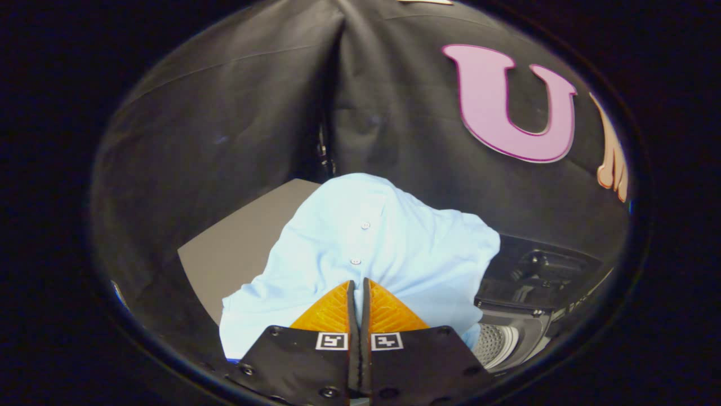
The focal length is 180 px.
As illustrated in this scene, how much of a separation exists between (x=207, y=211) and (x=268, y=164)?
0.153 metres

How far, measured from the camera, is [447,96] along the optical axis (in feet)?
0.909

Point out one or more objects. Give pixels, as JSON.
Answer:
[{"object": "booth wall", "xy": [225, 112]}, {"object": "light blue shirt", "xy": [372, 248]}, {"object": "washing machine", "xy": [523, 316]}, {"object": "pale perforated drum", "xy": [491, 344]}]

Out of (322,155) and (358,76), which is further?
(322,155)

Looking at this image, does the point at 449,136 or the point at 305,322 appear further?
the point at 449,136

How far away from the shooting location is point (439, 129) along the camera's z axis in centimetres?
34.1

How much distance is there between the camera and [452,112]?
297 millimetres

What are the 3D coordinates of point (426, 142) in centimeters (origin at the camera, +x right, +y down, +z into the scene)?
(13.8, -17.7, 37.8)

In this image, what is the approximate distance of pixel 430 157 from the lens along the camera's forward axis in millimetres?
395

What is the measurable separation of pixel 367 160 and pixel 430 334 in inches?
17.57

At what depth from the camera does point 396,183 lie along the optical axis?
0.489 m

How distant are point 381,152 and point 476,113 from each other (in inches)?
9.96

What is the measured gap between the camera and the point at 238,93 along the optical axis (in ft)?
0.620

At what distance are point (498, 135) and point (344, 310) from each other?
0.400 meters

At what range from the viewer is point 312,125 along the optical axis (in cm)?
35.0

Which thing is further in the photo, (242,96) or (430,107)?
(430,107)

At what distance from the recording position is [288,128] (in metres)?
0.297

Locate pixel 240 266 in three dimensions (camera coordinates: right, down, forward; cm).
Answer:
(-15.3, 7.9, 17.9)
